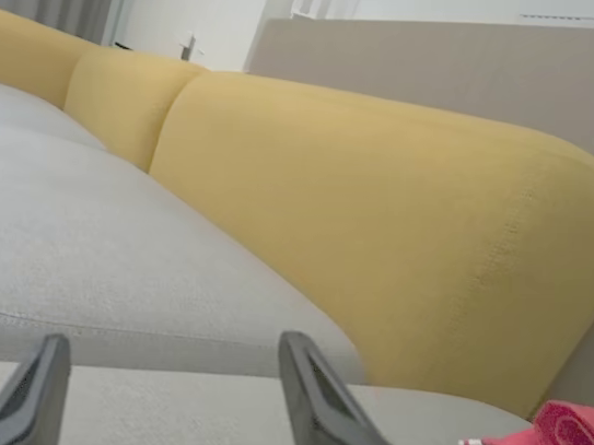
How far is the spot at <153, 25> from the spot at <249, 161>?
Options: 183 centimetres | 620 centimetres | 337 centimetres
183 centimetres

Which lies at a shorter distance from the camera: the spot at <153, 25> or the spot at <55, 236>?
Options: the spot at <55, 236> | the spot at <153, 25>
the spot at <55, 236>

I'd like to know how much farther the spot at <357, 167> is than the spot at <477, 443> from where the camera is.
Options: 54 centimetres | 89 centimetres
54 centimetres

